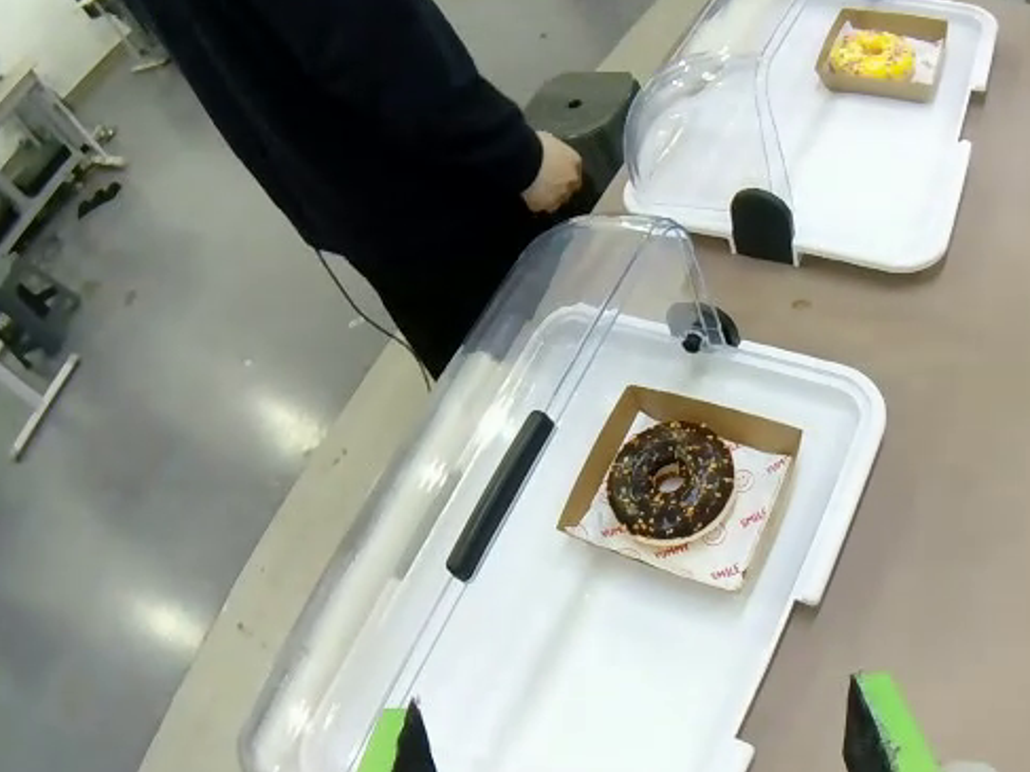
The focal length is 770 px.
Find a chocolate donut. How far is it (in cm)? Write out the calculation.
Location: (677, 453)
Endpoints: (608, 482), (732, 482)
Span in the image = 732 - 608 = 124 px
Real span: about 9.0 cm
Distance from the camera = focal length * real span / span in the image = 770 * 9.0 / 124 = 55.9 cm
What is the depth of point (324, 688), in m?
0.384
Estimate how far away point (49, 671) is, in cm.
185.4
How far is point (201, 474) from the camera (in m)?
2.011
